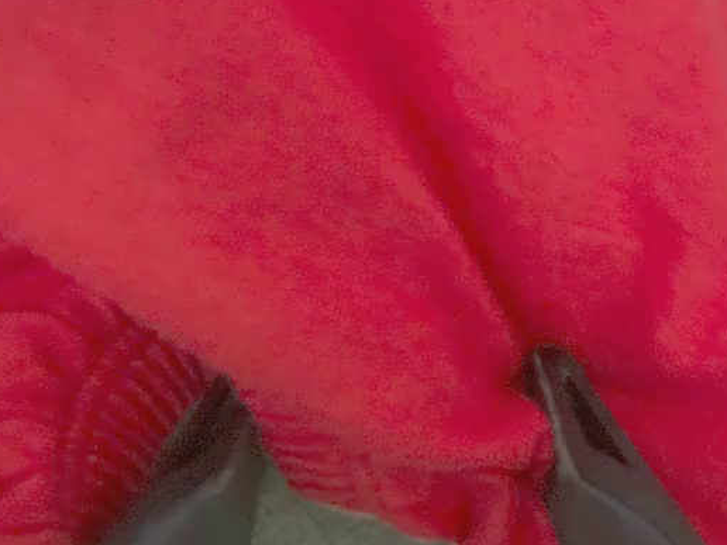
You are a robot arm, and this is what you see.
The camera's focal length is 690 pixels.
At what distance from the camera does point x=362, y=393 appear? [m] approximately 0.089 m
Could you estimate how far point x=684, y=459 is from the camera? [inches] approximately 3.9 in
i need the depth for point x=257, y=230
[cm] approximately 9.0 cm
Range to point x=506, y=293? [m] approximately 0.103 m
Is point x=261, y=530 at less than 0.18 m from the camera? yes
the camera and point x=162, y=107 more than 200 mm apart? no
